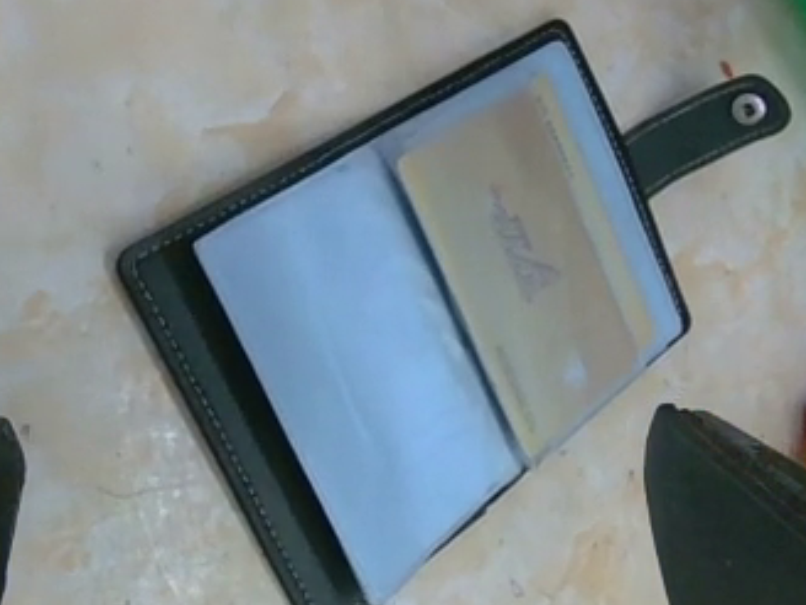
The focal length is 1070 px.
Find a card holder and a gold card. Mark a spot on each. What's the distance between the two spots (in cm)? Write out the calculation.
Card holder: at (733, 114), depth ≈ 32.6 cm
Gold card: at (502, 190), depth ≈ 28.2 cm
Difference across the image ≈ 8.2 cm
Depth difference = 32.6 - 28.2 = 4.4 cm
Distance = √(difference across the image² + depth difference²) = √(8.2² + 4.4²) = 9.3 cm
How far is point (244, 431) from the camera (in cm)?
24.1
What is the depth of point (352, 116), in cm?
27.2
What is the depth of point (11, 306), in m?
0.22
